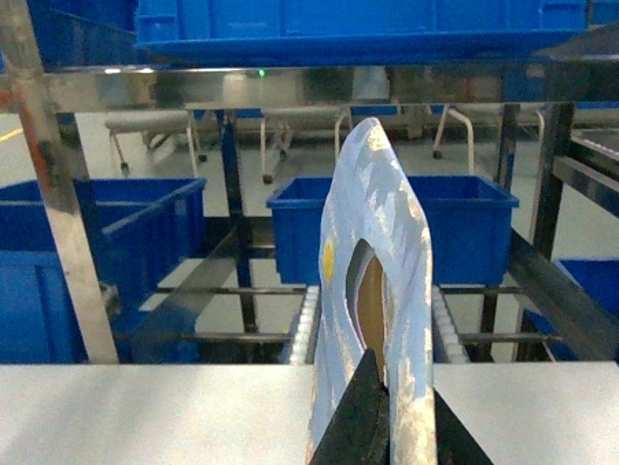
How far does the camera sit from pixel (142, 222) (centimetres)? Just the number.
96

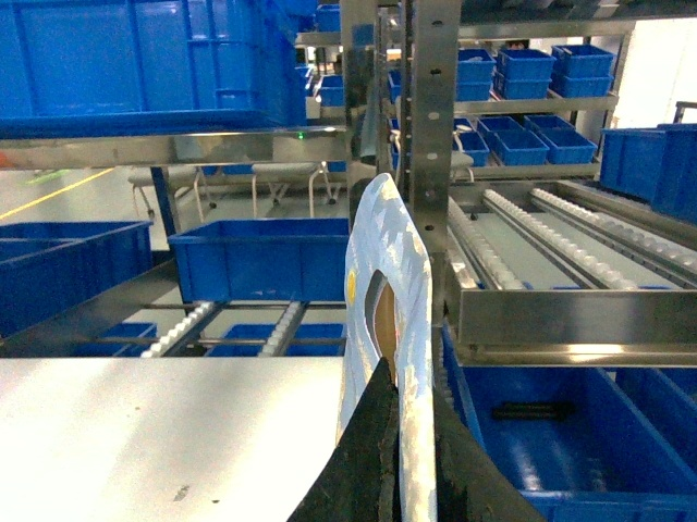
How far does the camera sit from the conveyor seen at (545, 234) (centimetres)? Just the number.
85

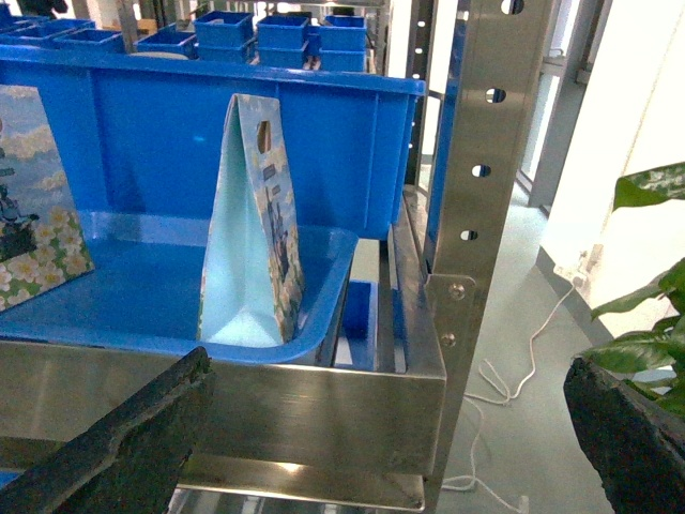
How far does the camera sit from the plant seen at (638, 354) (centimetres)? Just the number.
91

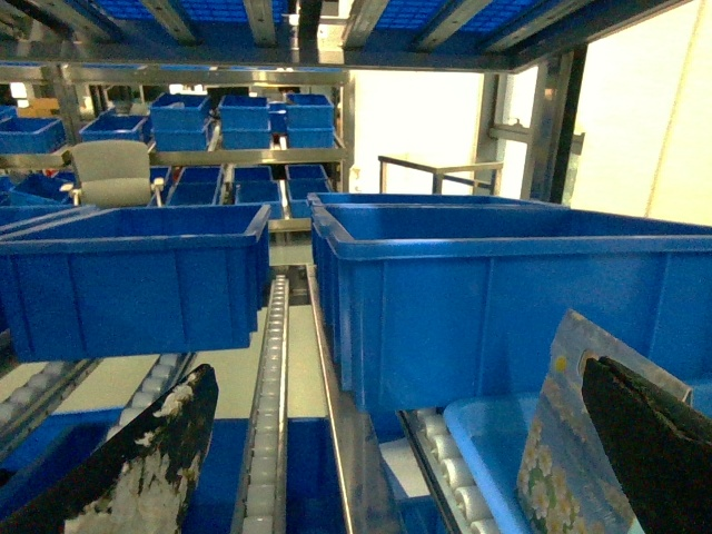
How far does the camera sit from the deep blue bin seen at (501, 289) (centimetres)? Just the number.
42

